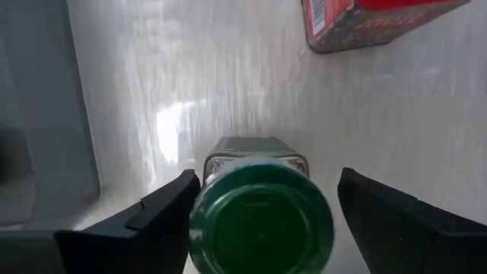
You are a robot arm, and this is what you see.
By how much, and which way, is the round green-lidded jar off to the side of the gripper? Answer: 6 mm left.
